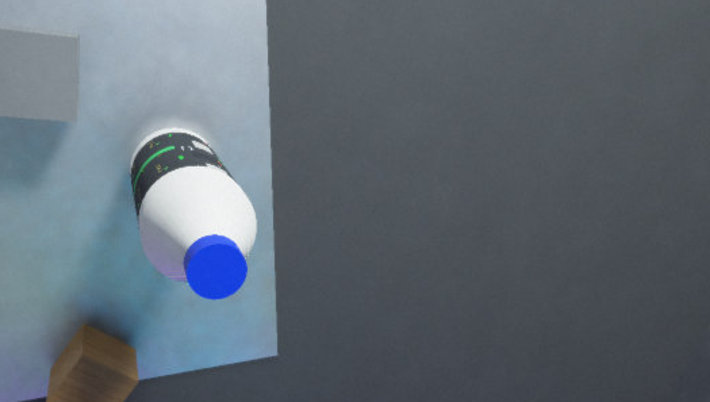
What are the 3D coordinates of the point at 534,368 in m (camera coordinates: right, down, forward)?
(0.196, 0.186, 0.673)

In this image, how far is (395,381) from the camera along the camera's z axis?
23.83 inches

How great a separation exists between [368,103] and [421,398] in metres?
0.317

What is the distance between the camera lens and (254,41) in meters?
0.449

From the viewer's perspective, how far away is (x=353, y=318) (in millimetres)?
562

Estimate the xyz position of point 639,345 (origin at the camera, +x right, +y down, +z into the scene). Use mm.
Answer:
(325, 169, 723)

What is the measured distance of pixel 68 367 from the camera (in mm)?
427

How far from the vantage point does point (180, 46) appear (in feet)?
1.408

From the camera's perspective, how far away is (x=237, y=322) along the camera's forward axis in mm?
514

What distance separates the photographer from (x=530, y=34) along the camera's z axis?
539 mm

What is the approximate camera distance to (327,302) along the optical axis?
1.791 feet
